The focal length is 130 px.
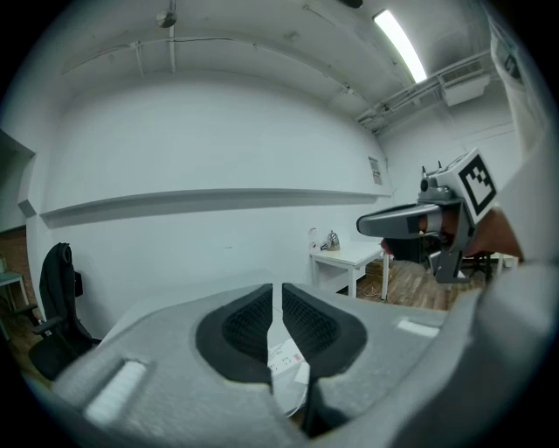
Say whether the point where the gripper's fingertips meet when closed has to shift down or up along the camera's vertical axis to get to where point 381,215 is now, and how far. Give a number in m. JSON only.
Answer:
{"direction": "up", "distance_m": 0.061}

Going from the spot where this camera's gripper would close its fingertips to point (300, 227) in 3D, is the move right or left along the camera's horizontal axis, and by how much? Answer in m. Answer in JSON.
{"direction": "right", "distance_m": 0.224}

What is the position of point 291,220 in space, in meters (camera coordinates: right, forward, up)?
(0.130, 1.423, 0.009)

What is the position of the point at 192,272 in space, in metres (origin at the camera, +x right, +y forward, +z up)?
(-0.748, 0.976, -0.438)

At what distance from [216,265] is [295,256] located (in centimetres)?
80.9

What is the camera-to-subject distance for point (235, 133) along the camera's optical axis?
1078 mm

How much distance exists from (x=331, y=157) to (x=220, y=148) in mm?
1361

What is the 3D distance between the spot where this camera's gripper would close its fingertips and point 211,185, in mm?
1078

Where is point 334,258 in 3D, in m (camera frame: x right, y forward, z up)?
(0.520, 1.176, -0.351)

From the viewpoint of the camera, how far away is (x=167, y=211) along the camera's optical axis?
0.94 meters

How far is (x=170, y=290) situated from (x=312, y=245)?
1411mm

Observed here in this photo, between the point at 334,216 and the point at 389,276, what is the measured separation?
4.796 feet

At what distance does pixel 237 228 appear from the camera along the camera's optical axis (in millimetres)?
1180

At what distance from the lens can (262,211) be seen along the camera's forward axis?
51.06 inches

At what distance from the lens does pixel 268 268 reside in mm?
1268

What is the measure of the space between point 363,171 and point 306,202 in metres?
1.34

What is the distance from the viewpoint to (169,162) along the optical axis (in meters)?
0.83

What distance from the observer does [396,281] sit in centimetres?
163.6

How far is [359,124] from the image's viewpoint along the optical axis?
7.111 feet

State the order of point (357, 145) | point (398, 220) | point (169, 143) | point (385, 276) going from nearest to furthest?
point (398, 220) < point (169, 143) < point (385, 276) < point (357, 145)

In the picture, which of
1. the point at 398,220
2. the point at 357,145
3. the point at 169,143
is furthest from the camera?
the point at 357,145

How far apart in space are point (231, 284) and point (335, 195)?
167.4cm

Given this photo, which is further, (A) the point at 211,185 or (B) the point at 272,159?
(B) the point at 272,159

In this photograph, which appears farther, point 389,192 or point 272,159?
point 389,192

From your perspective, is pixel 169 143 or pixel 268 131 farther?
pixel 268 131

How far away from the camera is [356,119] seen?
2.04m

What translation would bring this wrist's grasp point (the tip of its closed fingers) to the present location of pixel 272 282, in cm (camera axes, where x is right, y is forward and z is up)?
(-5.9, 76.5, -37.1)
